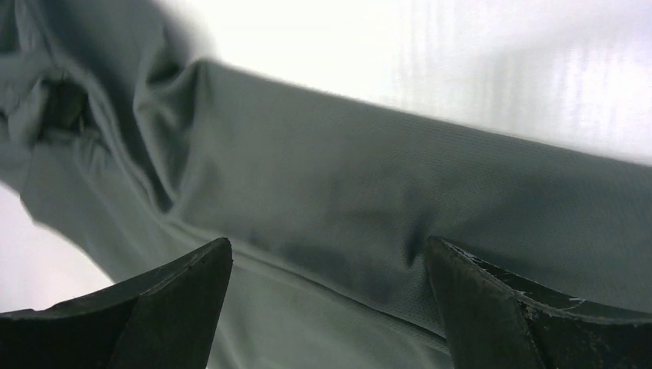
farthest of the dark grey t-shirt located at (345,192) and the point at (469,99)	The dark grey t-shirt located at (345,192)
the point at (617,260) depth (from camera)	11.6 centimetres
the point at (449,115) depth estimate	13.6 centimetres
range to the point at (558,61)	11.6 centimetres
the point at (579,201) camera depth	11.8 centimetres
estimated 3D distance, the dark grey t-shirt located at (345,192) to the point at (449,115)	5.7 centimetres
